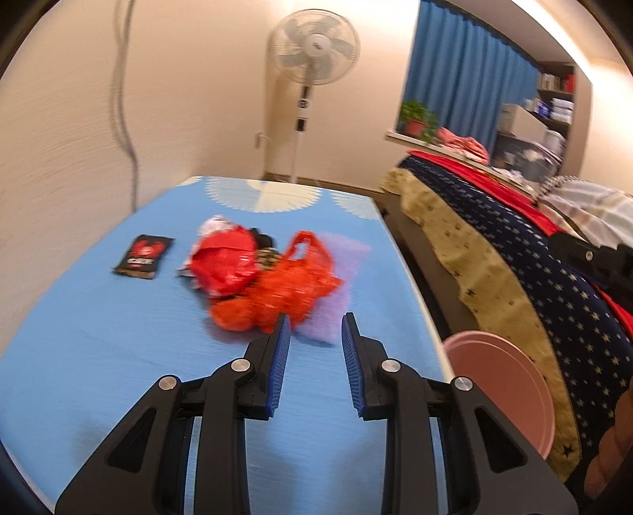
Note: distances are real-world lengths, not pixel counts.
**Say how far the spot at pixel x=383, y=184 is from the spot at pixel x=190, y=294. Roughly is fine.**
They're about 1.11m apart.

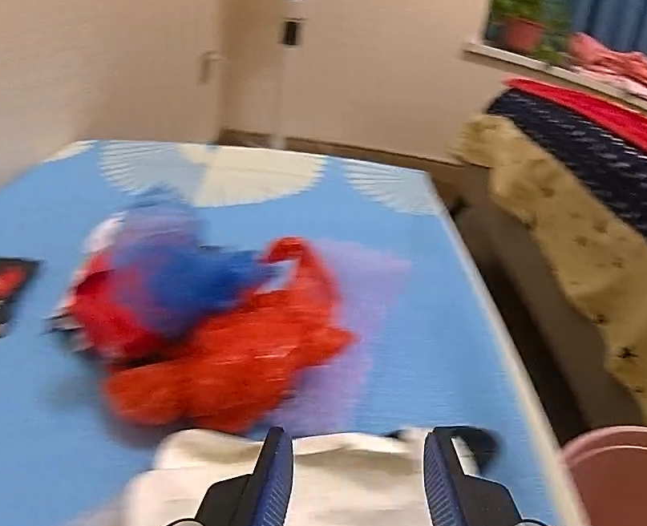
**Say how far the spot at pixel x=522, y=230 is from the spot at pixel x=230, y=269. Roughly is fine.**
They're about 0.73m apart.

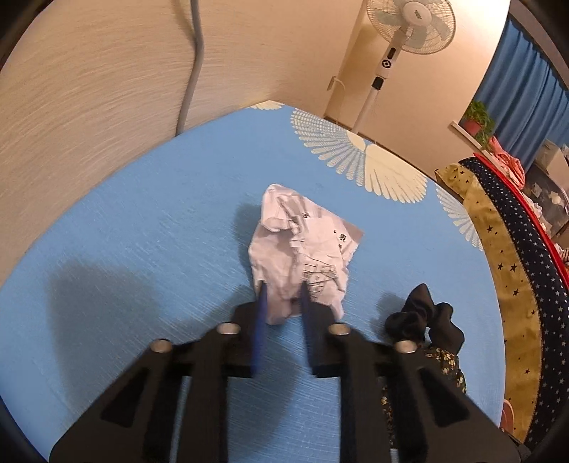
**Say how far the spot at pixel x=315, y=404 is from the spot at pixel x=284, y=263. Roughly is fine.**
They're about 0.09m apart.

